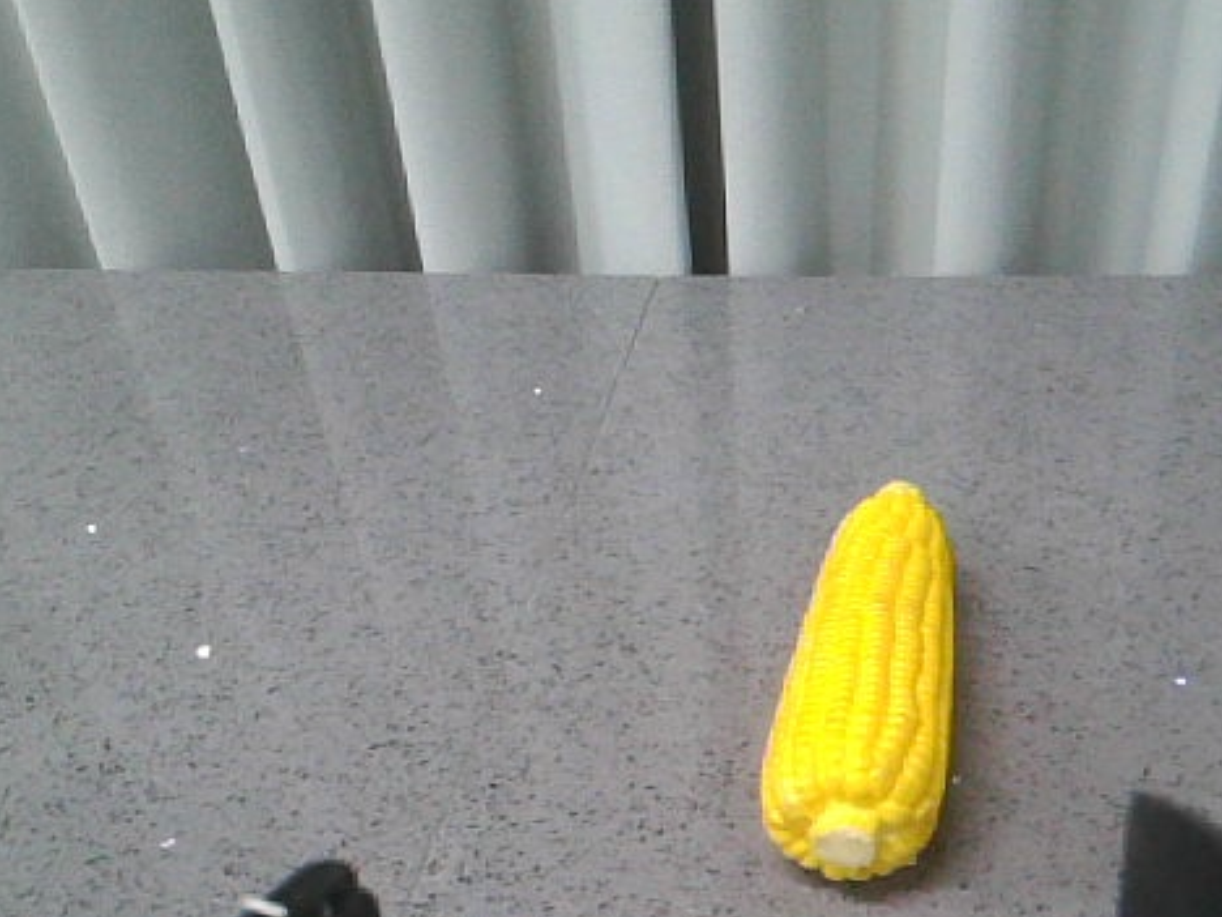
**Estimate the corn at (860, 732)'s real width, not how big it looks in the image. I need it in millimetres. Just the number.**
47

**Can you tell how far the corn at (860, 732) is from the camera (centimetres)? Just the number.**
34.4

